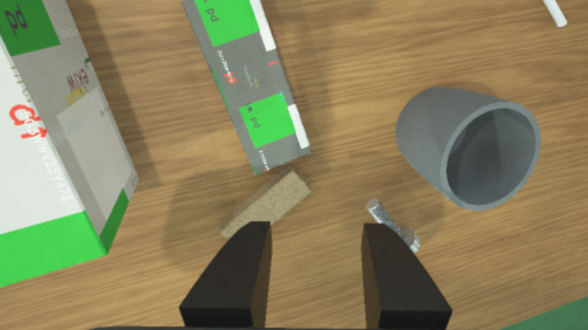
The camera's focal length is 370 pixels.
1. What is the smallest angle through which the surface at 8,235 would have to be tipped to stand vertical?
90 degrees
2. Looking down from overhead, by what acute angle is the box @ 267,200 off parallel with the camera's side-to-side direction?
39 degrees
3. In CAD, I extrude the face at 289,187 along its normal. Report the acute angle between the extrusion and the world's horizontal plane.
90 degrees
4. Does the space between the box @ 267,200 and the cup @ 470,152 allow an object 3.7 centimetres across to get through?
Yes
